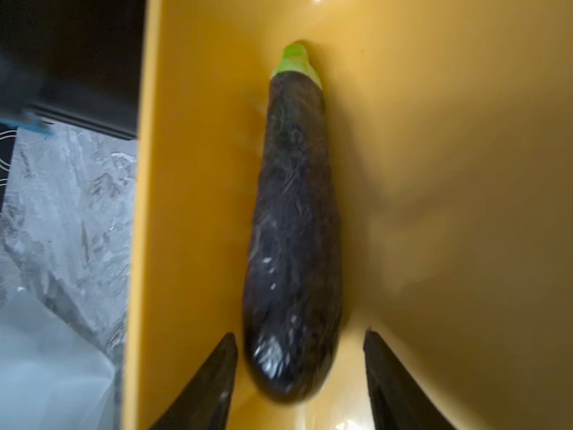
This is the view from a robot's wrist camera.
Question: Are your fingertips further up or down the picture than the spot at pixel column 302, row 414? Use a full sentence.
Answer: The fingertips are further up in the picture.

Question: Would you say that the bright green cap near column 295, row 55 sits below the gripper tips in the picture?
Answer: No.

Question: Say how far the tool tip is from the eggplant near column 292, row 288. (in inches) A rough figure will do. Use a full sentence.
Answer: The separation between the fingertips and the eggplant near column 292, row 288 measures 1 inch.

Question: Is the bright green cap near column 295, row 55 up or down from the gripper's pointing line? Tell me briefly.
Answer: Go up.

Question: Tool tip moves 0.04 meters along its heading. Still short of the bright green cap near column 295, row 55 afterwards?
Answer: Yes

